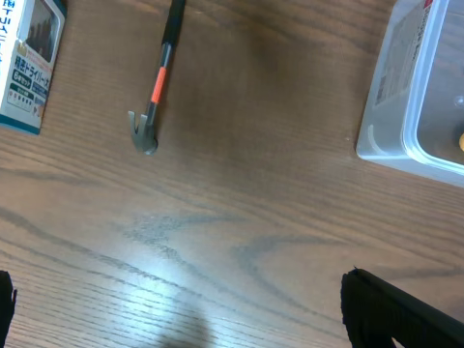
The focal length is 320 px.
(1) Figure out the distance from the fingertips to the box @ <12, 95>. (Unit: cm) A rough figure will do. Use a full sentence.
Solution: Right now, the box @ <12, 95> is 23cm from the gripper tips.
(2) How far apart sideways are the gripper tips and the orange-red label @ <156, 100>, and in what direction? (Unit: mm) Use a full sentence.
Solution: The left/right displacement of the orange-red label @ <156, 100> relative to the tool tip is 27mm left.
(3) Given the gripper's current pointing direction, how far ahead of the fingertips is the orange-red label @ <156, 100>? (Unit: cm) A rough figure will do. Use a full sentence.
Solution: To be level with the orange-red label @ <156, 100>, the gripper must still advance 21cm.
